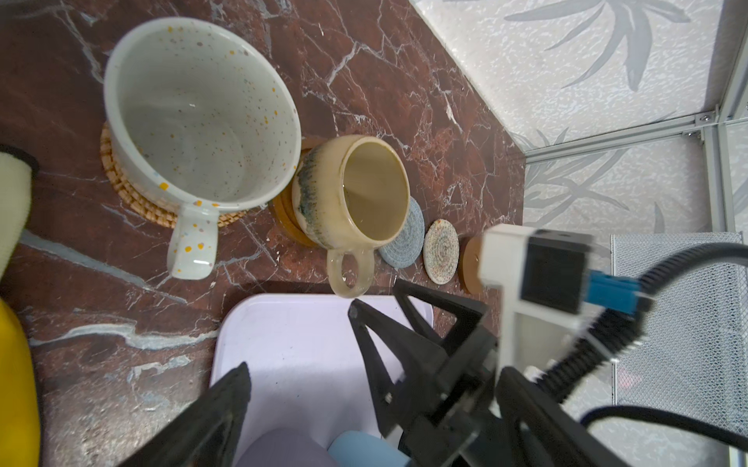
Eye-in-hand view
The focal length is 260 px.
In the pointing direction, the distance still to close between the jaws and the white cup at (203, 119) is 6.5 inches.
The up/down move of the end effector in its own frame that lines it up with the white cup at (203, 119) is 2.7 inches up.
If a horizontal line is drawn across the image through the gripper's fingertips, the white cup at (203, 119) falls above it.
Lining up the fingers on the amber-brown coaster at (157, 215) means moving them 6.2 inches left and 0.4 inches up.
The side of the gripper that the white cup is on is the left.
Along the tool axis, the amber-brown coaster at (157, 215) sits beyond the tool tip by 4.7 inches.
